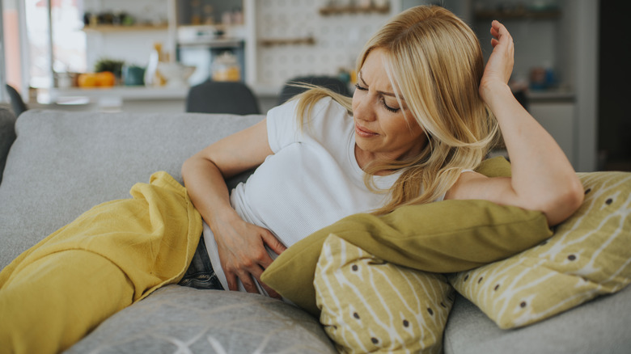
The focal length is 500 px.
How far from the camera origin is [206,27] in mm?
6047

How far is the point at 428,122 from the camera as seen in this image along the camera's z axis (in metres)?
1.07

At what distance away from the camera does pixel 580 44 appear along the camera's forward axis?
15.0ft

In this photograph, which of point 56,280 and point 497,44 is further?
point 497,44

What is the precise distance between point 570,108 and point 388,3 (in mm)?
2555

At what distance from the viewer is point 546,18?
540 centimetres

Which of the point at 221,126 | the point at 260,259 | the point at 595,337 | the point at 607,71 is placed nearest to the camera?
the point at 595,337

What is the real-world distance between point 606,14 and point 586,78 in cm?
189

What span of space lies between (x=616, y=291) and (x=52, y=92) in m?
4.10

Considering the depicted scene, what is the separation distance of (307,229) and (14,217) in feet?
2.71

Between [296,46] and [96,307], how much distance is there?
5914 millimetres

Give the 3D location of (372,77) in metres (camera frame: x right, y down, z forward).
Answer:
(0.13, -0.22, 1.10)

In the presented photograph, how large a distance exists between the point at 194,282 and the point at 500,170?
2.42 ft

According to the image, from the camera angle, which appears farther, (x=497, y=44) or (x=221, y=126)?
(x=221, y=126)

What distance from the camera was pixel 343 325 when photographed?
830 millimetres

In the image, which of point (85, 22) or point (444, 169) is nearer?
point (444, 169)

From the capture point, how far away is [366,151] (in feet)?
4.03

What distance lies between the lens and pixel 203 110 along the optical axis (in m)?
2.63

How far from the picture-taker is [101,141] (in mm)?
1458

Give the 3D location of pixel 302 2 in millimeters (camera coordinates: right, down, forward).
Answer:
(-169, -2218, 6301)

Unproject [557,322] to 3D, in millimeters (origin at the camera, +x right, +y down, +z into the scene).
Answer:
(370, 223, 761)

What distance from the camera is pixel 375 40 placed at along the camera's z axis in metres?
1.12

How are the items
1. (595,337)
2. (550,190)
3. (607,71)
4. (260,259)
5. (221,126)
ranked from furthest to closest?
(607,71), (221,126), (260,259), (550,190), (595,337)
